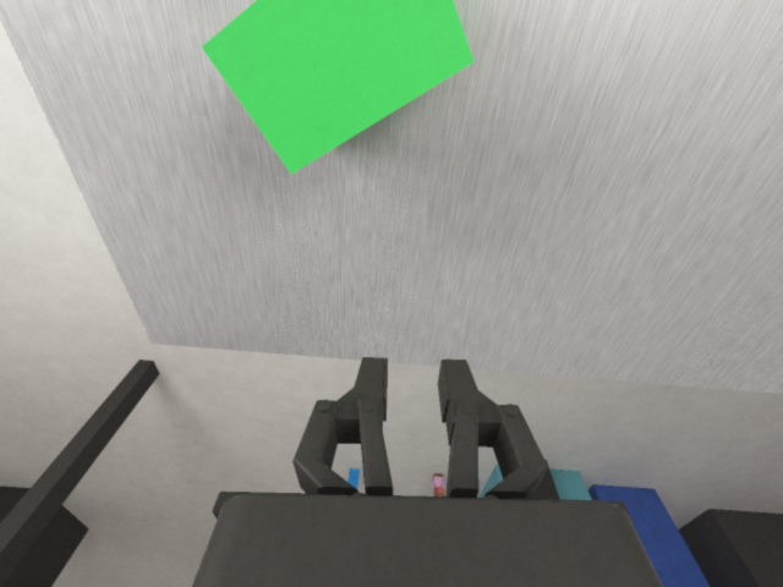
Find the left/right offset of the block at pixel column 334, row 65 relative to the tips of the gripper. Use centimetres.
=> 3.3 centimetres to the left.
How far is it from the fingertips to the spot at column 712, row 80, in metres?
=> 0.241 metres.
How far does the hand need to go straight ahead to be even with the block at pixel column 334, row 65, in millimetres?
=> 66 millimetres.
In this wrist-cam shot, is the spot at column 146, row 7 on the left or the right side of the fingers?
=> Left.
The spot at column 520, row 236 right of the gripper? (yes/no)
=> Yes.
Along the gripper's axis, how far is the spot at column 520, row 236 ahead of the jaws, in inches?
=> 5.4 inches.
